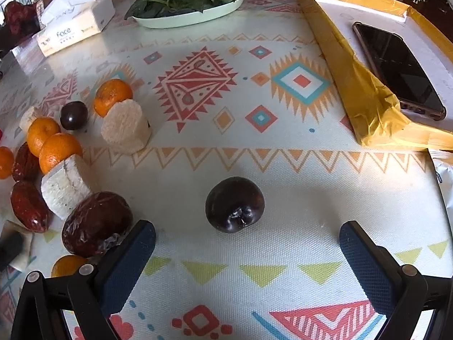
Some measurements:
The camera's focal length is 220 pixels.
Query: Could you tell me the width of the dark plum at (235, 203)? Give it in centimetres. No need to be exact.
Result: 3 centimetres.
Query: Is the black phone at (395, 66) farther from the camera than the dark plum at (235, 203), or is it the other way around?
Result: The black phone.
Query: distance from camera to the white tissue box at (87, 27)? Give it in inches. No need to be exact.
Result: 9 inches.
